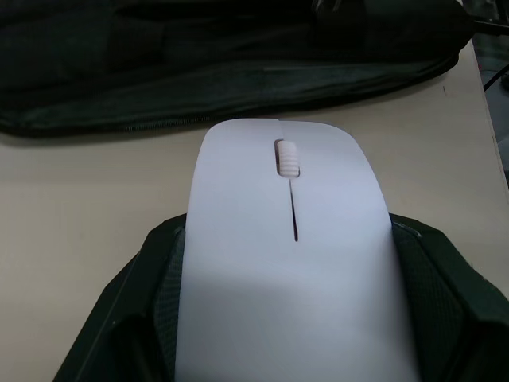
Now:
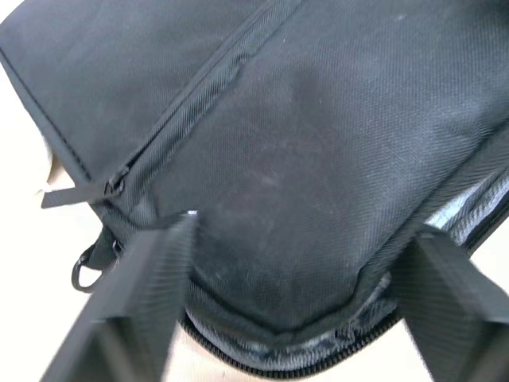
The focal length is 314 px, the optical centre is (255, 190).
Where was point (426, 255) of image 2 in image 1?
on the gripper
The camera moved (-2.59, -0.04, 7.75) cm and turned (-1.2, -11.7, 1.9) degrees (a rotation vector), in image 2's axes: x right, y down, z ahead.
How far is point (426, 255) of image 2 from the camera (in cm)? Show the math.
In image 1: it moves with the camera, so can't triangulate
Depth ≈ 6.6 cm
